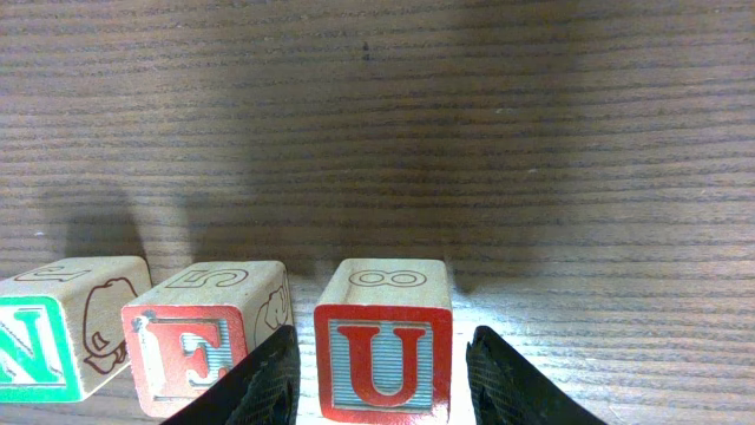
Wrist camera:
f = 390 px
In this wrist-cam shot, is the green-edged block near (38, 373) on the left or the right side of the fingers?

left

